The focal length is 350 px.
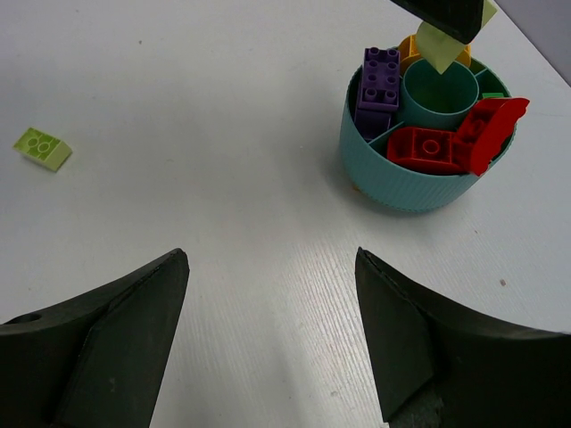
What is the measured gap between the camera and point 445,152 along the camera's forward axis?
0.927 feet

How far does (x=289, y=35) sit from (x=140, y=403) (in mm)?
484

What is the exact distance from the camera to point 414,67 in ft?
0.971

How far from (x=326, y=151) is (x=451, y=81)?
145 millimetres

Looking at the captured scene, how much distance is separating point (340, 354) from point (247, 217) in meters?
0.164

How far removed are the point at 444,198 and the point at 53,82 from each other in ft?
1.622

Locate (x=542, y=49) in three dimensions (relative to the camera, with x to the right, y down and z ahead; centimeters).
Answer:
(33.7, -22.3, 45.3)

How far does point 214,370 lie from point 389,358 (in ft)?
0.827

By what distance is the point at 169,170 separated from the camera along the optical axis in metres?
0.396

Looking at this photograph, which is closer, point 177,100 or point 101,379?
point 101,379

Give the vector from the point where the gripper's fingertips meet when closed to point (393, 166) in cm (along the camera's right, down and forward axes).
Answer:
(9.4, -6.0, 13.6)

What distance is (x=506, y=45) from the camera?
0.460 metres

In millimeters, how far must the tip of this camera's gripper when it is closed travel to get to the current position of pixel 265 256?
208

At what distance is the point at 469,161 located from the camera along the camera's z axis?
264 mm

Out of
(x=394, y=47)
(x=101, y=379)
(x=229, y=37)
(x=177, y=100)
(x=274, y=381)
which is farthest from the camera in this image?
(x=229, y=37)

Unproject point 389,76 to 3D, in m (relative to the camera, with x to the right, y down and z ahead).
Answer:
(0.087, -0.120, 0.292)

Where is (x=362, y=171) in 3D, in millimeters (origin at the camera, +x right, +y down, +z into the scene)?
(71, -44, 324)

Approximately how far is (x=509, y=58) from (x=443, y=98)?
22.4cm

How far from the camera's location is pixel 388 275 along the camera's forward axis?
0.367 feet

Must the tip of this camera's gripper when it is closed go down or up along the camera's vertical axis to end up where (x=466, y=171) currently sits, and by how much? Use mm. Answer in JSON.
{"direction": "up", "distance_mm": 55}

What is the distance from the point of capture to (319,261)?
352 millimetres

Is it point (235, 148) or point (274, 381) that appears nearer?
point (274, 381)

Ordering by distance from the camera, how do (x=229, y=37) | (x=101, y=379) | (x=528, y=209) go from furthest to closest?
1. (x=229, y=37)
2. (x=528, y=209)
3. (x=101, y=379)

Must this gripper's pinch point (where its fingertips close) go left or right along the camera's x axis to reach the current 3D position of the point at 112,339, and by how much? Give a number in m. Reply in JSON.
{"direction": "left", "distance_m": 0.036}

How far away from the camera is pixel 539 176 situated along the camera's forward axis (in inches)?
15.16

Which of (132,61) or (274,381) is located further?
(132,61)

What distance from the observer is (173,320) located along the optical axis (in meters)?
0.132
